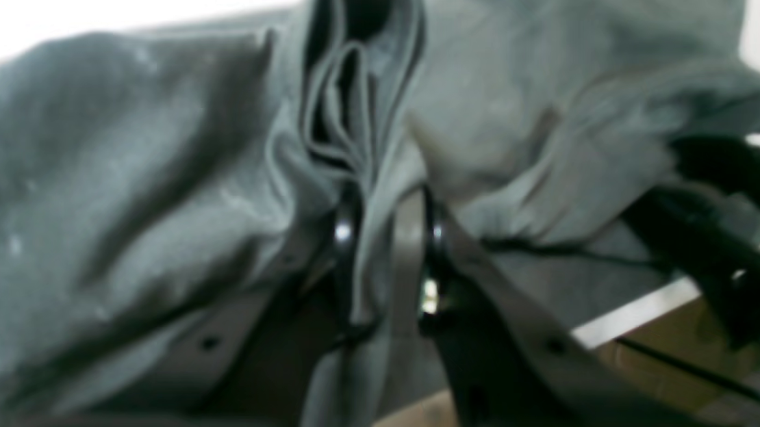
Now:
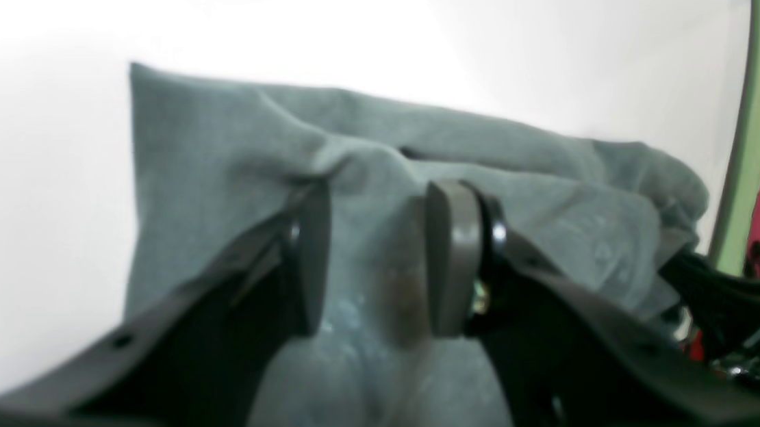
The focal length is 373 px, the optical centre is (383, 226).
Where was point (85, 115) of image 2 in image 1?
out of view
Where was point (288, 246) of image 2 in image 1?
moved
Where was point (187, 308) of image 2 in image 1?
on the gripper
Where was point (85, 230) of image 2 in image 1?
out of view
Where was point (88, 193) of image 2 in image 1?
out of view
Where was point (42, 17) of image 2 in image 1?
out of view
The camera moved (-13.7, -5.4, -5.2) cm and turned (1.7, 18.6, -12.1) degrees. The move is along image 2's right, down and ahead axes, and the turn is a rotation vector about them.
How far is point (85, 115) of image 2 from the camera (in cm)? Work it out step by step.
Same point in image 1: out of view, so can't triangulate
Estimated depth ≈ 10.1 cm
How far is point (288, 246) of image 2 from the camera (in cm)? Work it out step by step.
Same point in image 1: it moved, so can't triangulate
Estimated depth ≈ 9.1 cm
